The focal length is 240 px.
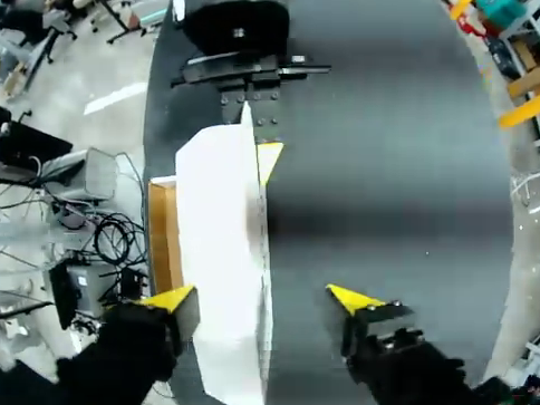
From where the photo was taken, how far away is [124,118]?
1.121 meters

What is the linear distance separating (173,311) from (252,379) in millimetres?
81

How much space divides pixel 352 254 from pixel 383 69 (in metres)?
0.302

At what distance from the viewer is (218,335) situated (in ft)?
0.380

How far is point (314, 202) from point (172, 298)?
0.240 metres

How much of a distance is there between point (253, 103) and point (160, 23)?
5.634 feet

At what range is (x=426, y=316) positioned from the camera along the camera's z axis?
28.4 cm

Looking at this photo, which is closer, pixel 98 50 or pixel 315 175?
pixel 315 175

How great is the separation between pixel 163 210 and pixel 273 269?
17.1cm

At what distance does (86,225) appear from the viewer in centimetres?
92.5

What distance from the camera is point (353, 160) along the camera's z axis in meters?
0.305

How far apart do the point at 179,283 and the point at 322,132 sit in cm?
29.4

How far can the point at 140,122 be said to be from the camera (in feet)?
3.652

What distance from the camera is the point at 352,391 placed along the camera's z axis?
0.280 meters

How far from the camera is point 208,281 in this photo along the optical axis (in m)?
0.119

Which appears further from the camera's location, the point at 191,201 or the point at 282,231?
the point at 282,231

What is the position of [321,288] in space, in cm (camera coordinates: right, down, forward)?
(7.1, 11.5, 29.5)

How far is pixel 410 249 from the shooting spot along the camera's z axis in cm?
29.3

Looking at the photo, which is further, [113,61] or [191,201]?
[113,61]

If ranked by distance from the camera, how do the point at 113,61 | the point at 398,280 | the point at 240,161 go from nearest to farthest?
the point at 240,161 → the point at 398,280 → the point at 113,61

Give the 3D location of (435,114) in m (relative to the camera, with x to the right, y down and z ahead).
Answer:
(0.285, -0.148, 0.304)

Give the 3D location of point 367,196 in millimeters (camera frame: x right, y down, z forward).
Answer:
(134, -7, 301)

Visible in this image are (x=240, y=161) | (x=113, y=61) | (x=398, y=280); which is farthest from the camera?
(x=113, y=61)
